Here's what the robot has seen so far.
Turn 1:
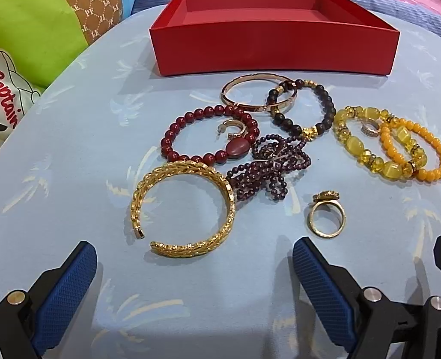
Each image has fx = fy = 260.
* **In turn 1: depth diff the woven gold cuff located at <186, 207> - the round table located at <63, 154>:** -3.1 cm
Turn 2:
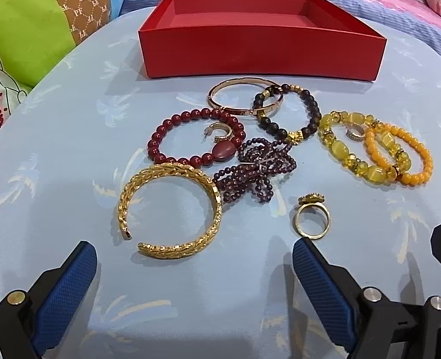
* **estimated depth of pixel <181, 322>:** 10.6 cm
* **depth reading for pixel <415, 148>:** 17.7 cm
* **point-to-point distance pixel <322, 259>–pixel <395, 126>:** 16.1 cm
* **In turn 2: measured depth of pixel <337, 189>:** 15.4 cm
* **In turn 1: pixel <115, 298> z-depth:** 11.2 cm
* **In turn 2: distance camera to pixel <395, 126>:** 18.7 cm
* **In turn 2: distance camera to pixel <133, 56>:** 27.1 cm
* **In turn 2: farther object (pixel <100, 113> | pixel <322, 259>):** Pixel <100, 113>
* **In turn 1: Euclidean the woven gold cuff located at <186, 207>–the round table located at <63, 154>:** 11.1 cm
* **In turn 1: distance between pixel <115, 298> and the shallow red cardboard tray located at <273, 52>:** 22.3 cm
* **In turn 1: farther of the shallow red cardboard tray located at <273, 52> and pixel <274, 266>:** The shallow red cardboard tray located at <273, 52>
